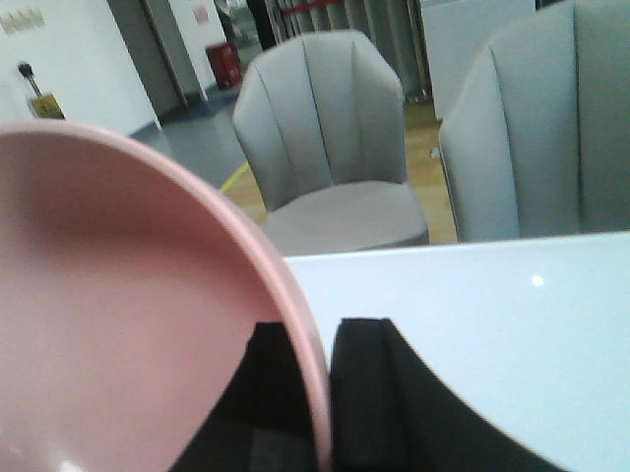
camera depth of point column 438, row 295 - 52 cm.
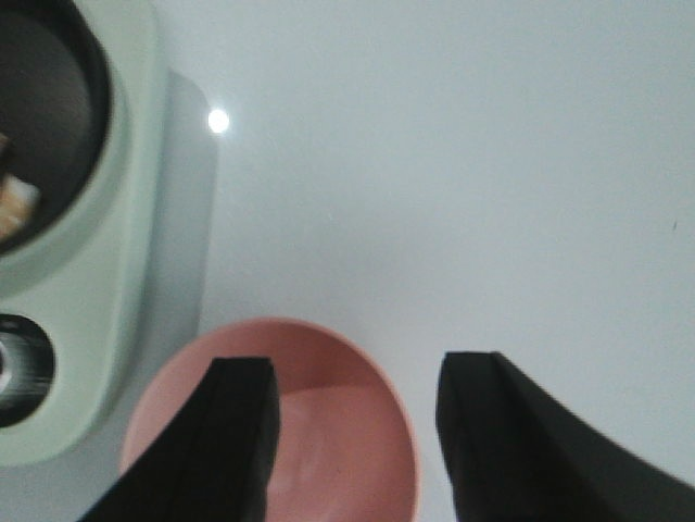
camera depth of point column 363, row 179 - 33 cm.
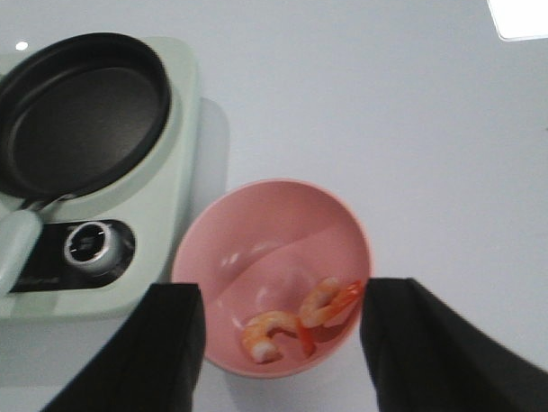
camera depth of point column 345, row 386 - 31 cm.
